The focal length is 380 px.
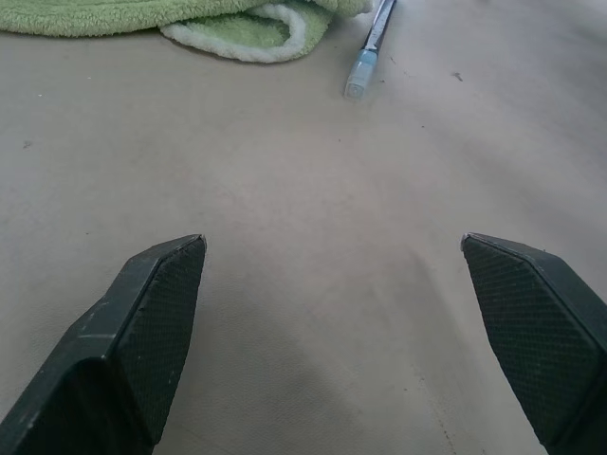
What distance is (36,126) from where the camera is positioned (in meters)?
0.119

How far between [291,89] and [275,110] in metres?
0.016

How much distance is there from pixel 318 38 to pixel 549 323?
16.3 centimetres

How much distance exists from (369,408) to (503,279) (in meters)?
0.045

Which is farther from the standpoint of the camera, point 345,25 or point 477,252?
point 345,25

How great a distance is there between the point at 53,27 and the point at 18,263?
0.338 feet

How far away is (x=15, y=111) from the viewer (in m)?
0.120

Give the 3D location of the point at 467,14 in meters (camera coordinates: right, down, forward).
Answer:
(0.112, -0.148, 0.252)

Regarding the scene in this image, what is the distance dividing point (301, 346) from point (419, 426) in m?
0.035

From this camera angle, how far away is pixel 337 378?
0.314 feet

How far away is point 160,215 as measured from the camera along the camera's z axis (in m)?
0.109

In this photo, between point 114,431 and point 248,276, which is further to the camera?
point 248,276

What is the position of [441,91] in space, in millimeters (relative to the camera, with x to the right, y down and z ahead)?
(68, -68, 183)

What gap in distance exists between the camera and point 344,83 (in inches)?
6.58

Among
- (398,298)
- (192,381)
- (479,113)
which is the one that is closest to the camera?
(192,381)

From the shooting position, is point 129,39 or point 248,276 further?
point 129,39

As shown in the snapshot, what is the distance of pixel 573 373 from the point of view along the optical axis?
0.199 ft

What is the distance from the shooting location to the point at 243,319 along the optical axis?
0.098 meters

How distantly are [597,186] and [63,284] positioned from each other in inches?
8.25

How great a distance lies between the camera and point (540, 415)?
6.8 cm

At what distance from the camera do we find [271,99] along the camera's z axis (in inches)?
5.89

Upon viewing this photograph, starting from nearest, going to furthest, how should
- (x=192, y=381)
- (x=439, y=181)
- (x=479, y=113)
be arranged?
1. (x=192, y=381)
2. (x=439, y=181)
3. (x=479, y=113)

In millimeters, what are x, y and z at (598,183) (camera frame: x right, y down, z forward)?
(135, -21, 168)
